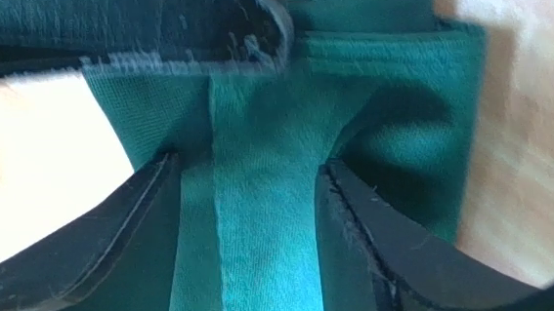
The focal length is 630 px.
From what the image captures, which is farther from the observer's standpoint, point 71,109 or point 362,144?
point 71,109

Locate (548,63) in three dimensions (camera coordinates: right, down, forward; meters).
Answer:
(0.058, -0.020, 0.136)

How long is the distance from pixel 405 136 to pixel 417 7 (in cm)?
3.0

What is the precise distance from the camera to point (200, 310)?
18.7 cm

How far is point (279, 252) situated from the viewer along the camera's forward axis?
0.569ft

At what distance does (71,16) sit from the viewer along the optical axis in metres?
0.11

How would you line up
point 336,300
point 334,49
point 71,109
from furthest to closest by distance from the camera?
point 71,109, point 334,49, point 336,300

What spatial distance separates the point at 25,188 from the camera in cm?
24.1

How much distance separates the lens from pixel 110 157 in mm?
213

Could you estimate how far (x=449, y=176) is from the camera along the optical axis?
0.15m

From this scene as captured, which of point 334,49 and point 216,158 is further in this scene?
point 216,158

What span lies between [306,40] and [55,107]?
121 mm

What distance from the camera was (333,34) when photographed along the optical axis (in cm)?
13.7

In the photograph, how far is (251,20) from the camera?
11.4cm

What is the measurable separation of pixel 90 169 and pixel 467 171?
0.426 ft

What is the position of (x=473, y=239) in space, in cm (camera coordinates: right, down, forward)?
(4.7, 2.0, 15.6)

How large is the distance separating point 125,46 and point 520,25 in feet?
0.28
